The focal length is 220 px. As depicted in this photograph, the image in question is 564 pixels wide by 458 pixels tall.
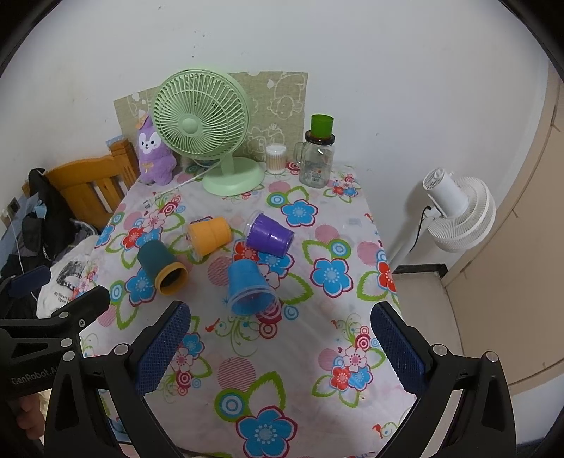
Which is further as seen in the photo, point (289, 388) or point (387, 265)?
point (387, 265)

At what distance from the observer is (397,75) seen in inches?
16.10

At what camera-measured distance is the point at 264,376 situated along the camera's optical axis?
0.278 metres

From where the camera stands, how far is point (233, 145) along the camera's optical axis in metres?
0.423

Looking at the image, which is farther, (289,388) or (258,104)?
(258,104)

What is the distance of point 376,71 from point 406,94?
0.120 metres

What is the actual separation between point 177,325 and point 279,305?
0.904 ft

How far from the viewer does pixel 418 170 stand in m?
0.651

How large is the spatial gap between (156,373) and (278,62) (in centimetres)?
62.5

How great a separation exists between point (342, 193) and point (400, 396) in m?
0.486

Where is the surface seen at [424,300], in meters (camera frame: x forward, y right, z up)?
(1.106, 0.899, -0.375)

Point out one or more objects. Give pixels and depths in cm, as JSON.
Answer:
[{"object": "orange cup", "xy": [209, 233], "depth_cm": 38.2}, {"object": "blue cup", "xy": [249, 287], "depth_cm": 30.1}, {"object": "purple cup", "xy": [270, 235], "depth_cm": 38.3}]

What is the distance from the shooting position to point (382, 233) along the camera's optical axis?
0.917 meters

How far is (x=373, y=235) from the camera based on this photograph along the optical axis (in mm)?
459

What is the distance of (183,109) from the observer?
1.068 feet

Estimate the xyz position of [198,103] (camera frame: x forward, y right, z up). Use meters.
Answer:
(0.316, -0.148, 0.248)

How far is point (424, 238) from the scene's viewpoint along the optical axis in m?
0.977

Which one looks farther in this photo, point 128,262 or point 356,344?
point 128,262
